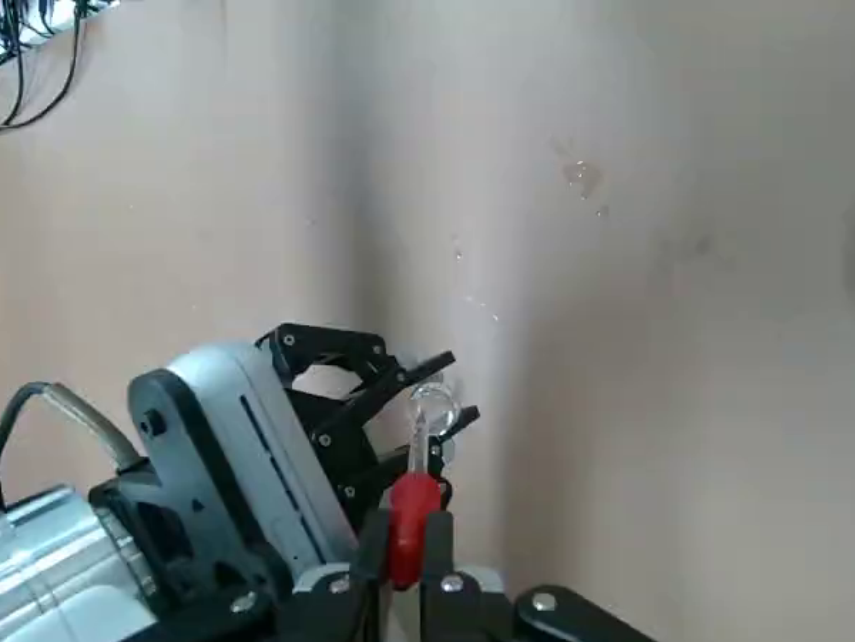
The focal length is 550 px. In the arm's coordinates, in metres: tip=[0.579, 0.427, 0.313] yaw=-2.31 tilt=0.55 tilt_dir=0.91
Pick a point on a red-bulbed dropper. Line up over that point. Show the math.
Red-bulbed dropper: pixel (413, 498)
Going straight down, the gripper lands at: (645, 360)
Gap right in the picture ~ 0.001 m
Gap up in the picture ~ 0.011 m, after correcting for the viewing angle (in raw pixels, the point is below the landing spot)
Picture right, in the arm's axes = (cos(yaw), sin(yaw)) = (cos(-2.31), sin(-2.31)) = (-0.674, -0.739)
Picture up, in the arm's axes = (-sin(yaw), cos(yaw)) = (0.739, -0.674)
Move = gap right * picture right + gap up * picture up = 0.001 * (-0.674, -0.739) + 0.011 * (0.739, -0.674) = (0.007, -0.008) m
Goal = tip + move = (0.579, 0.427) + (0.007, -0.008) = (0.586, 0.419) m
Length of the move = sqrt(0.007**2 + (-0.008)**2) = 0.011 m
Lined up already (within 0.02 m)? 0.011 < 0.02, so yes
